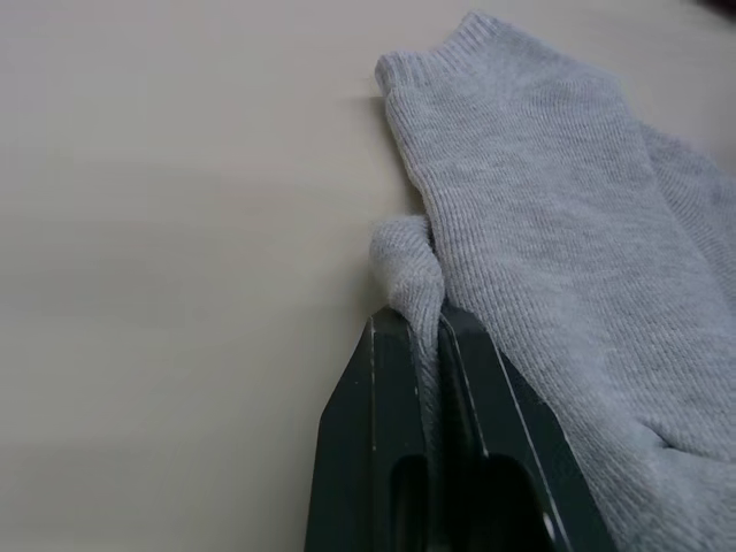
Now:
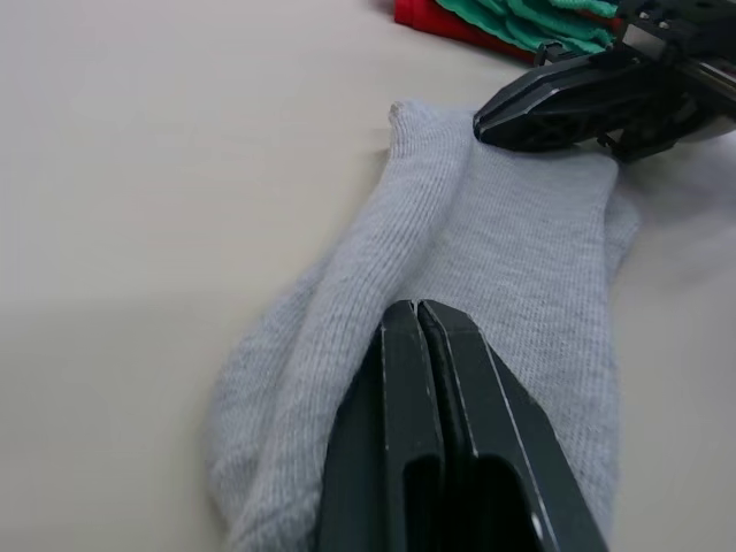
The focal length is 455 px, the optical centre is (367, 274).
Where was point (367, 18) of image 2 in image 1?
out of view
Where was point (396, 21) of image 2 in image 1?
out of view
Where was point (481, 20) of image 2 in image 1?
out of view
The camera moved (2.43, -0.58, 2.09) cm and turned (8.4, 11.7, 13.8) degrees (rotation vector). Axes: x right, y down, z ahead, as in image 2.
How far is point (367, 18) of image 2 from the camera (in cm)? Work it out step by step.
In image 1: out of view, so can't triangulate
Estimated depth ≈ 29.9 cm
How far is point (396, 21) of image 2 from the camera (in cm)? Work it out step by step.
In image 1: out of view, so can't triangulate
Estimated depth ≈ 30.6 cm
